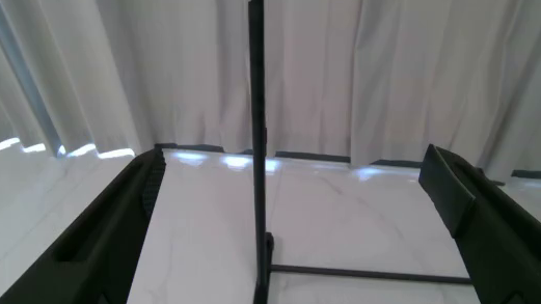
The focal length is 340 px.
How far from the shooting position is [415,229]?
1.140m

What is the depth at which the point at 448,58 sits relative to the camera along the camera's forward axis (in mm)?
1249

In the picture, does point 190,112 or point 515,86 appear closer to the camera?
point 515,86

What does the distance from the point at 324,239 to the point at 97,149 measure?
1.081 meters

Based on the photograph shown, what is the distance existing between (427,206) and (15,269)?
4.541 ft

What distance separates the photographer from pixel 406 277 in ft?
3.159

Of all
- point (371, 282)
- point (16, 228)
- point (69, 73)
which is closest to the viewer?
point (371, 282)

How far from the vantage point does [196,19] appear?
1261 mm

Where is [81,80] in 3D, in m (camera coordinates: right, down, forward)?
(-0.758, -0.287, 1.347)

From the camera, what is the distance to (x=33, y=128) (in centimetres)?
149.6

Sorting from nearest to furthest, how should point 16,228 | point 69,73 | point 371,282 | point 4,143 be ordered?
point 371,282, point 16,228, point 69,73, point 4,143

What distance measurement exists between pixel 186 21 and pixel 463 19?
0.985m

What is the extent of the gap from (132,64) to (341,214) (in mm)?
1000

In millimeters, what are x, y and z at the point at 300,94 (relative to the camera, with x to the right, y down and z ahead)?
(126, -233, 1400)

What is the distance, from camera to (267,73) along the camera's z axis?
1338 mm

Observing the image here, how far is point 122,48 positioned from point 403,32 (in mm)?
1046

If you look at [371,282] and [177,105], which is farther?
[177,105]

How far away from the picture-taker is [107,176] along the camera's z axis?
1.375 meters

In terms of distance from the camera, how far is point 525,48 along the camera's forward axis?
112.4cm

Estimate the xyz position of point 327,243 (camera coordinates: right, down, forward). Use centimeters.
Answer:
(18.8, 30.0, 109.0)

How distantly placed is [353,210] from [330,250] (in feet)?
0.730

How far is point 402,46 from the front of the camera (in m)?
1.245

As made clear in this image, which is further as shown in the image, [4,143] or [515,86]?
[4,143]
